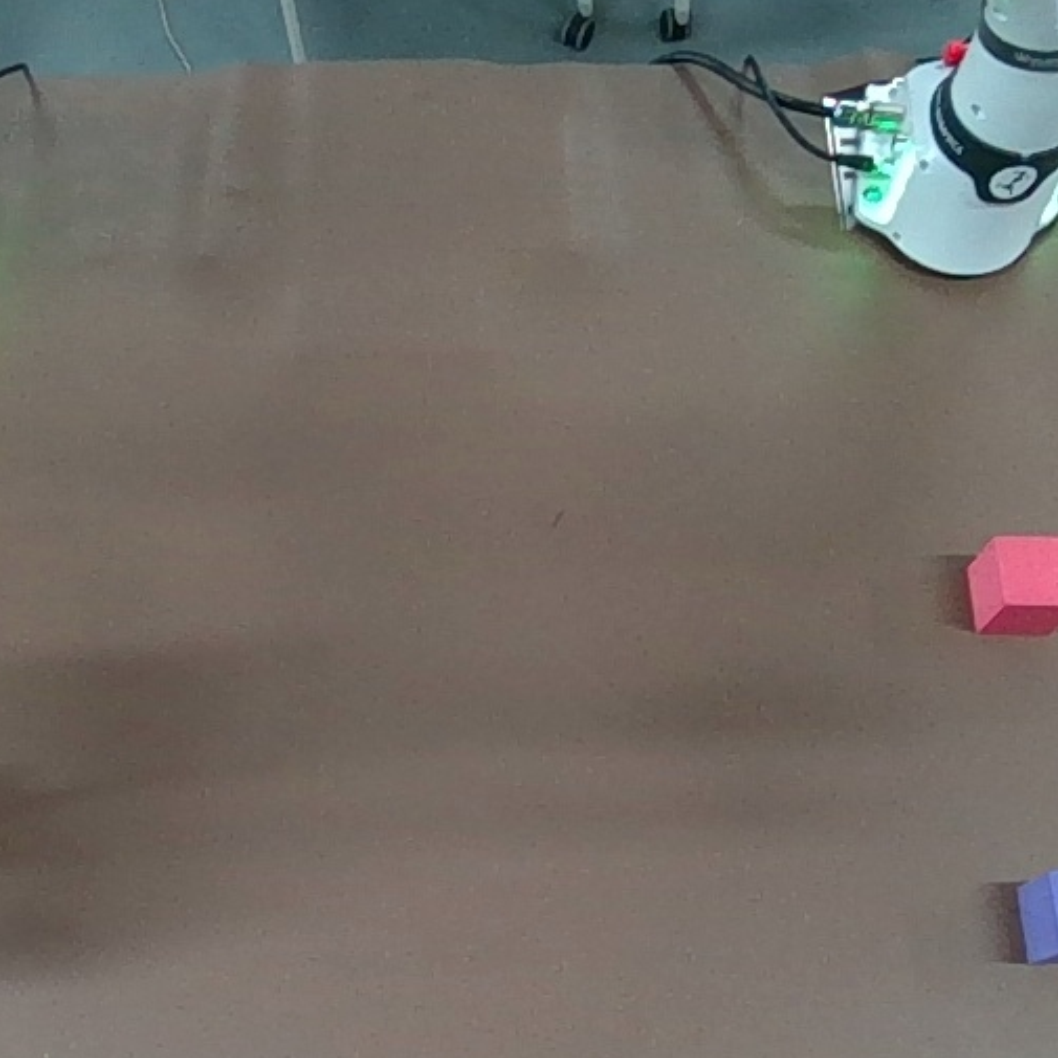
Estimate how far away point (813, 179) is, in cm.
132.0
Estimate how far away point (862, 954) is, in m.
1.059
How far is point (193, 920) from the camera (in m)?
1.079
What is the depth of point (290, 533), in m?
1.194
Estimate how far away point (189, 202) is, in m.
1.323
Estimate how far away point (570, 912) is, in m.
1.072
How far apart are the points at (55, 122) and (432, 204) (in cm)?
38.2
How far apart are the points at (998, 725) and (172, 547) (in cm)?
70.1
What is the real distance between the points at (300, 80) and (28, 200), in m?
0.292
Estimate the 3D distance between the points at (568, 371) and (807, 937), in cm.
53.8
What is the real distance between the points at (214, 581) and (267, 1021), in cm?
37.4
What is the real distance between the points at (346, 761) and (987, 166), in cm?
73.6
